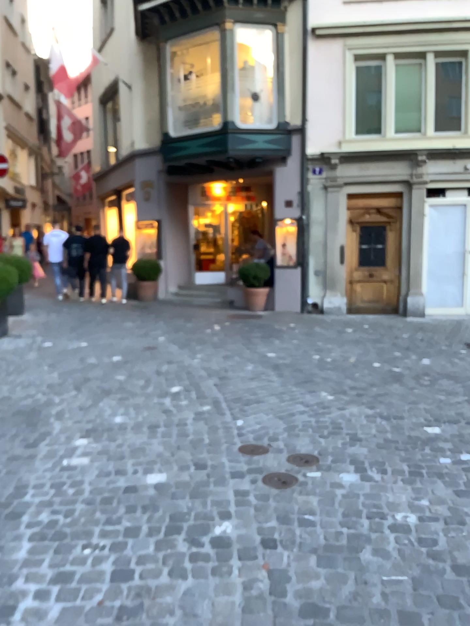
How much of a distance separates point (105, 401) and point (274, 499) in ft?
7.31

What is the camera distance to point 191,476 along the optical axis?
9.78ft

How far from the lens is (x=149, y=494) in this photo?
278 centimetres

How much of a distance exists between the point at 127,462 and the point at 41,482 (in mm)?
495

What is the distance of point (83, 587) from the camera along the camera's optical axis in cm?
204

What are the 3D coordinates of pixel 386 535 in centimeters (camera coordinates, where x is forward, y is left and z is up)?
(234, -67, -101)

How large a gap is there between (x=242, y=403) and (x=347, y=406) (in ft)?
2.81

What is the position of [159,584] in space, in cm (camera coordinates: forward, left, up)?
(204, 29, -107)

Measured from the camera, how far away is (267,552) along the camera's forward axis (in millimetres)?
2234

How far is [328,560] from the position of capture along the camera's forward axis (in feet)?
7.13

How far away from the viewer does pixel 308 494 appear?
2750 millimetres

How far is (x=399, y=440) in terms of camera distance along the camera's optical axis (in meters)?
3.47

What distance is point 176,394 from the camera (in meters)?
4.71

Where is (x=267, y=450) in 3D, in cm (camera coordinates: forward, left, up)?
(337, -21, -92)

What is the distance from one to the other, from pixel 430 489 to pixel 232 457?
115 centimetres

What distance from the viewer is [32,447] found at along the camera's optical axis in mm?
3457
